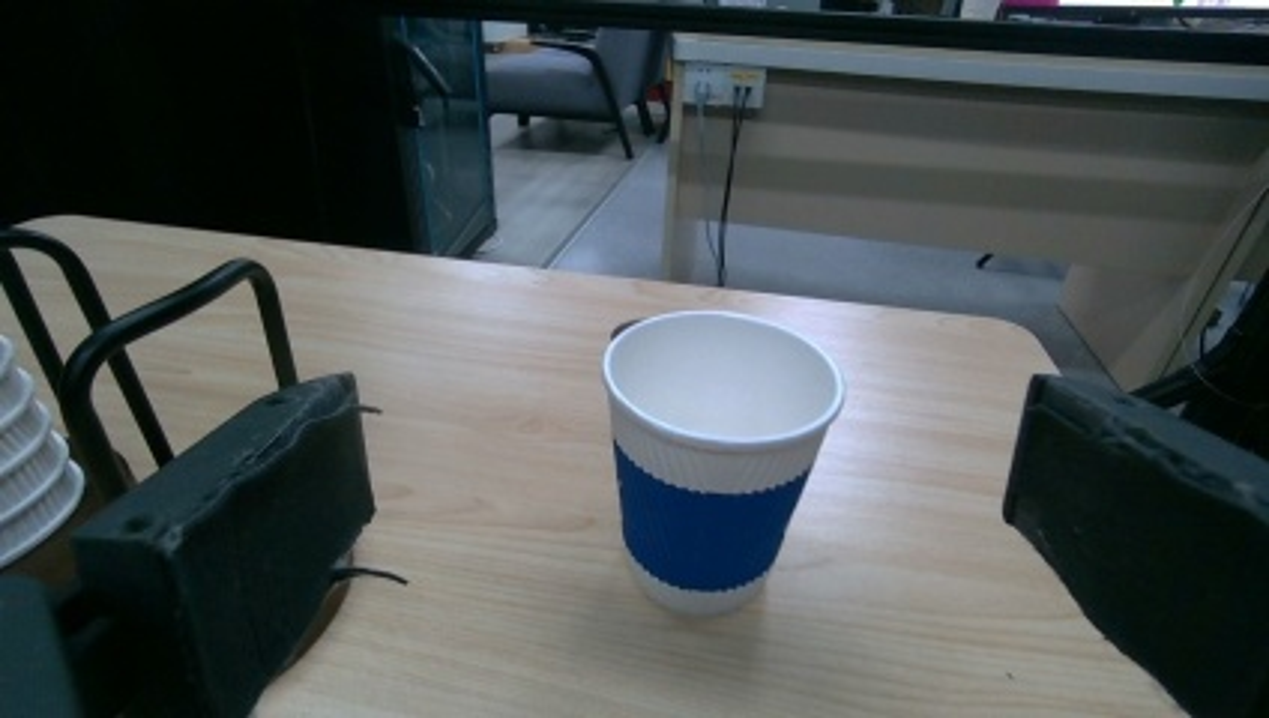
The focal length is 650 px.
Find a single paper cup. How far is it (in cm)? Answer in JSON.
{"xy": [722, 456], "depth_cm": 18.6}
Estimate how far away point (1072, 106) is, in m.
1.285
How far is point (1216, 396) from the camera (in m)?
1.075
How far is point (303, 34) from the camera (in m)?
1.204
